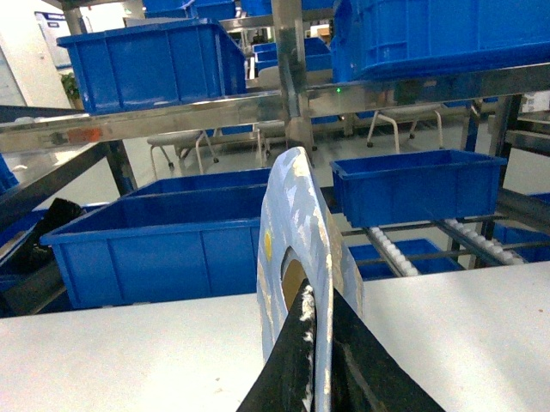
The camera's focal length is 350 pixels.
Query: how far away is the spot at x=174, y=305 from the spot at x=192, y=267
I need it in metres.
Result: 0.090 metres
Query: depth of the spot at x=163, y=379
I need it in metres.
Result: 0.501 metres
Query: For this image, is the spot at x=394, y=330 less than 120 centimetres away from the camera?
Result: Yes
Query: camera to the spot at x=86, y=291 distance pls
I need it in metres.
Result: 0.718 metres
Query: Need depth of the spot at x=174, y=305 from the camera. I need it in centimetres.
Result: 63.7 centimetres
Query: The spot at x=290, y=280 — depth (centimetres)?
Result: 12.2 centimetres
